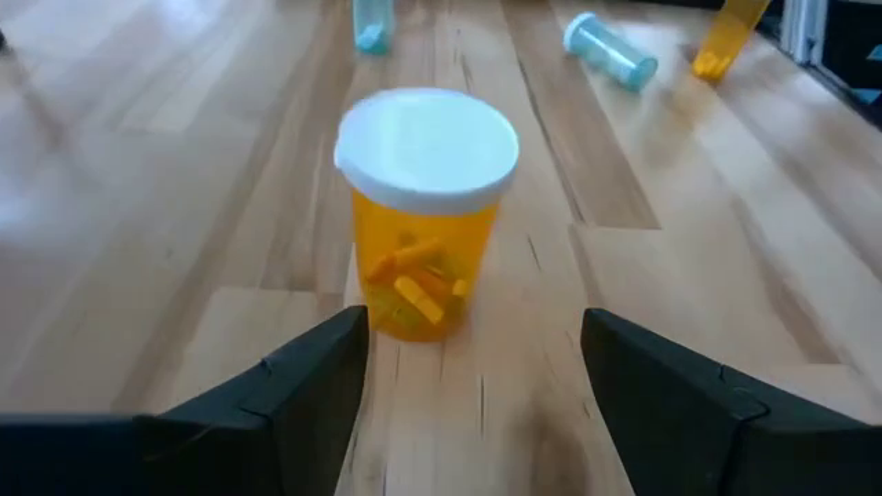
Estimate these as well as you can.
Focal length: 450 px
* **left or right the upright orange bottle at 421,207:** Left
